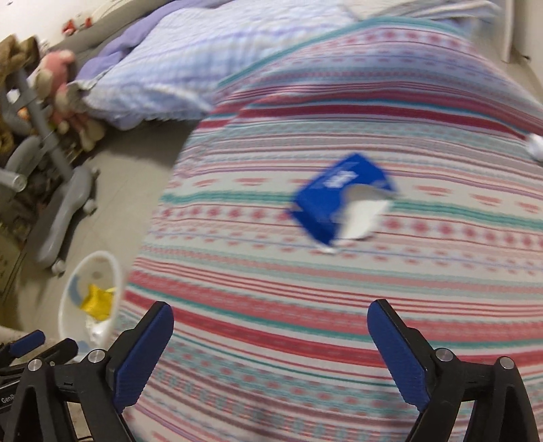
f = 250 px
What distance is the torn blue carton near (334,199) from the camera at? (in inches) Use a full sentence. From the look of it, the torn blue carton near (334,199) is 9.2 inches from the camera.
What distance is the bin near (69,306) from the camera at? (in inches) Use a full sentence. From the look of it, the bin near (69,306) is 13.0 inches from the camera.
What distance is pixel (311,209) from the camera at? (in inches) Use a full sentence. From the look of it, pixel (311,209) is 9.3 inches from the camera.
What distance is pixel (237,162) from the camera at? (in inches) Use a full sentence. From the look of it, pixel (237,162) is 12.8 inches from the camera.
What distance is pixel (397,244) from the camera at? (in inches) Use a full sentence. From the look of it, pixel (397,244) is 8.4 inches from the camera.
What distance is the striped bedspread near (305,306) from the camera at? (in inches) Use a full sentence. From the look of it, the striped bedspread near (305,306) is 8.2 inches from the camera.
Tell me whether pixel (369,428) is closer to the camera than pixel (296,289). yes
